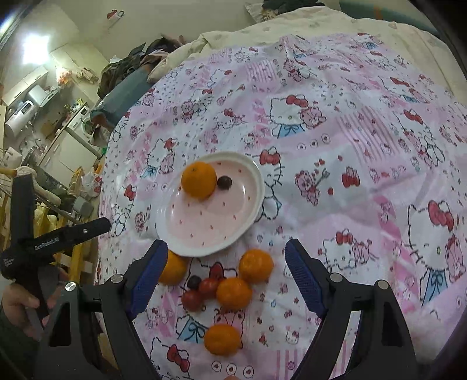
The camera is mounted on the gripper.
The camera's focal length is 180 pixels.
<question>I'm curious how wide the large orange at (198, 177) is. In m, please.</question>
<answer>0.062 metres or so.</answer>
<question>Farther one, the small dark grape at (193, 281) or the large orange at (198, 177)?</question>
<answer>The large orange.</answer>
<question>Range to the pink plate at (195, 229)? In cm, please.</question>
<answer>Close to 29.4 centimetres.</answer>
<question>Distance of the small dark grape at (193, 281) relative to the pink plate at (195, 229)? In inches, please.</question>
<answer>Just about 3.6 inches.</answer>
